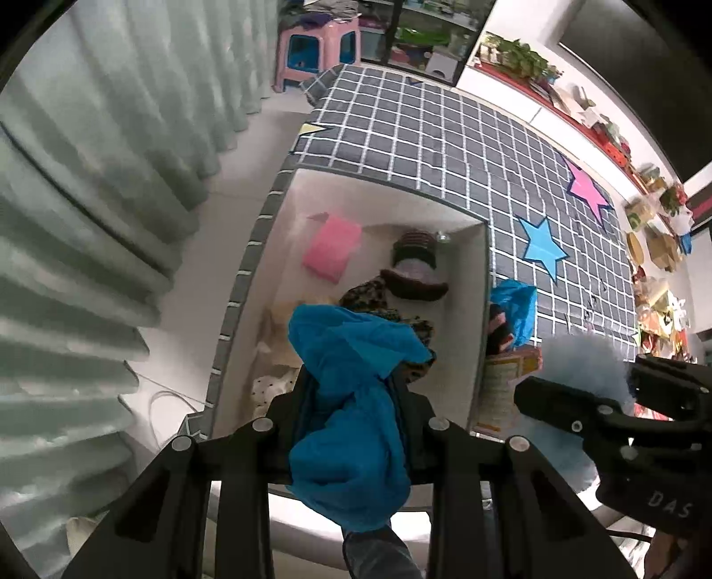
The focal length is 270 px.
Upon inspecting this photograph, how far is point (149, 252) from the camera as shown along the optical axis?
2.070ft

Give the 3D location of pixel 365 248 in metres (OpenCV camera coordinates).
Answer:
(0.018, -0.064, 0.313)

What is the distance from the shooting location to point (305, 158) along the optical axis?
33.8cm

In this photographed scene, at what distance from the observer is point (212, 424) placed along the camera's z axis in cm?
16.4

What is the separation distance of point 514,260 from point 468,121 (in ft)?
0.973

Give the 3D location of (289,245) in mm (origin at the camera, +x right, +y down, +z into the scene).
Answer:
(-67, -65, 296)

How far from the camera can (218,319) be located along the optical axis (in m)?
0.781

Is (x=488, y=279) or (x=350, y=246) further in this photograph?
(x=350, y=246)

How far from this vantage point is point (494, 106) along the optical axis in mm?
1203

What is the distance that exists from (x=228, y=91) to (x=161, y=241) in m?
0.615

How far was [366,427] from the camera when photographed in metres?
0.076

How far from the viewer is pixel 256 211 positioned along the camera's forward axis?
876mm

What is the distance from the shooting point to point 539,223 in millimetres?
373

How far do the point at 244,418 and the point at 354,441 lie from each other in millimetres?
196

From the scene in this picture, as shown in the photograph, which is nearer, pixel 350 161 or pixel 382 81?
pixel 350 161

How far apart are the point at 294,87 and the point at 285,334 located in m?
1.436

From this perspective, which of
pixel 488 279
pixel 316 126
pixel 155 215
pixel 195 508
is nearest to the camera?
pixel 195 508
